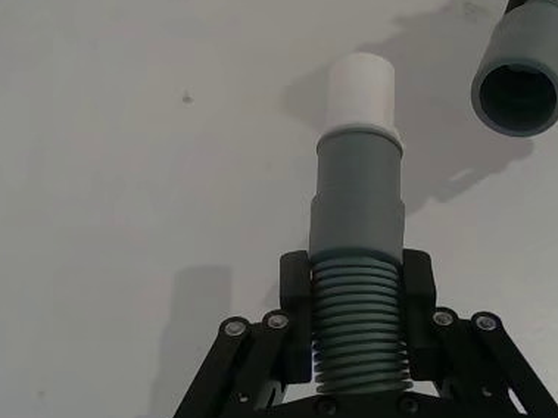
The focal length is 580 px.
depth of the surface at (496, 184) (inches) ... 12
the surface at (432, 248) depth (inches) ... 10
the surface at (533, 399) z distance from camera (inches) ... 5
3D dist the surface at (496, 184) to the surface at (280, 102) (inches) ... 5
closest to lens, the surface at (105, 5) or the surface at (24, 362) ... surface at (24, 362)
